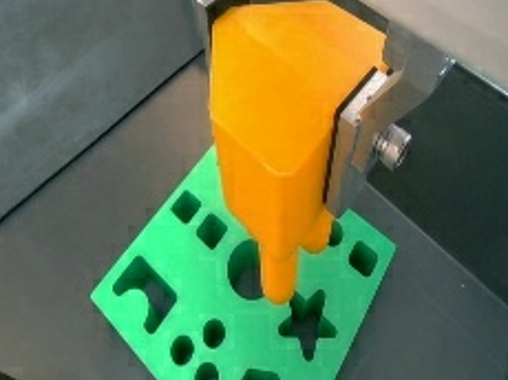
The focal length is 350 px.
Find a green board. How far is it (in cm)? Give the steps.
Position in the image: (184, 297)
Endpoints: (117, 263), (338, 369)
Apparent span = √((338 − 117)² + (369 − 263)²) = 245 px
Actual span ≈ 23.9 cm
Distance from the camera = focal length × actual span / apparent span = 350 × 23.9 / 245 = 34.1 cm
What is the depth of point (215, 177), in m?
0.406
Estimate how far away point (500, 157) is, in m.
0.326
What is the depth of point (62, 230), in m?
0.437
